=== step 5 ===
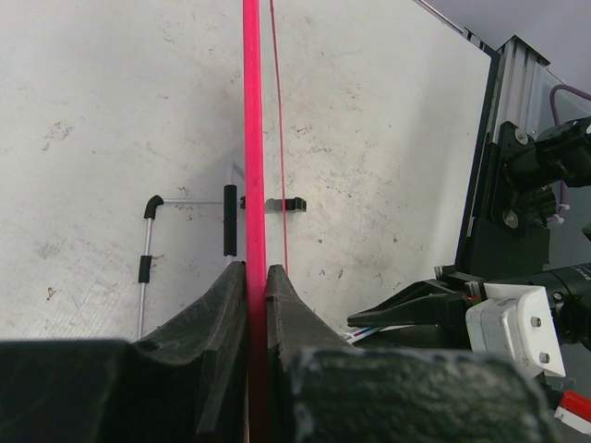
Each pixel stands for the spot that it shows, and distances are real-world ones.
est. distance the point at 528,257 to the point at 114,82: 24 inches.
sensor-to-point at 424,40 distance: 26 inches.
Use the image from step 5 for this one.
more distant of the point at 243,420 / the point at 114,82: The point at 114,82.
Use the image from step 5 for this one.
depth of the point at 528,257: 24 inches.
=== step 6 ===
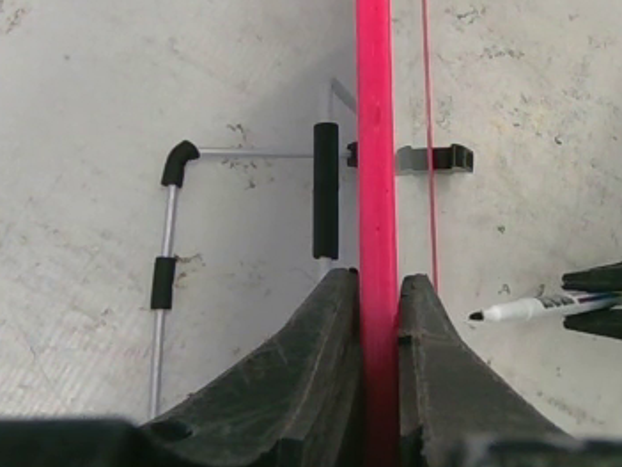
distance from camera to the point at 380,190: 5 inches.
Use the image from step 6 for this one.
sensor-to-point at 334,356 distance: 4 inches.
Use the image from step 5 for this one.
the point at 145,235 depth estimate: 15 inches.
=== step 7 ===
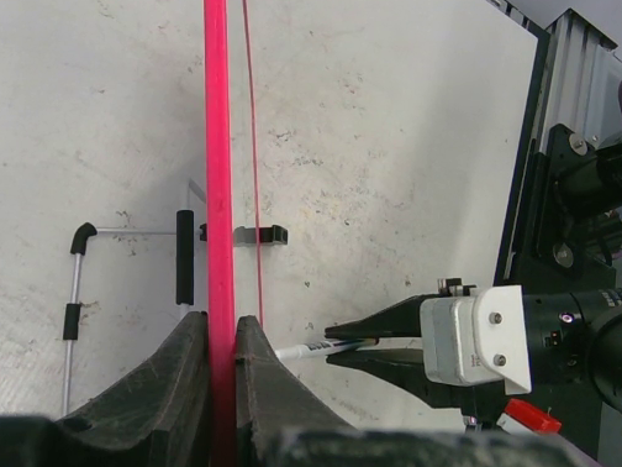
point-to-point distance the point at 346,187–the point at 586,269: 12 inches.
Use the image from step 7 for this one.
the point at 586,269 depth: 26 inches.
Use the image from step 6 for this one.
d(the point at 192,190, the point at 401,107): 5 inches.
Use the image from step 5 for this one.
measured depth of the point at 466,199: 23 inches.
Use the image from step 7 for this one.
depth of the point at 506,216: 24 inches.
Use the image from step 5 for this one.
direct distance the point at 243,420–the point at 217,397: 2 inches.
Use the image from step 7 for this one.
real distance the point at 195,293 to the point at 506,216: 15 inches.
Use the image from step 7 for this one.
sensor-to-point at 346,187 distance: 21 inches.
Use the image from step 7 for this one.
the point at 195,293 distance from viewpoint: 16 inches.
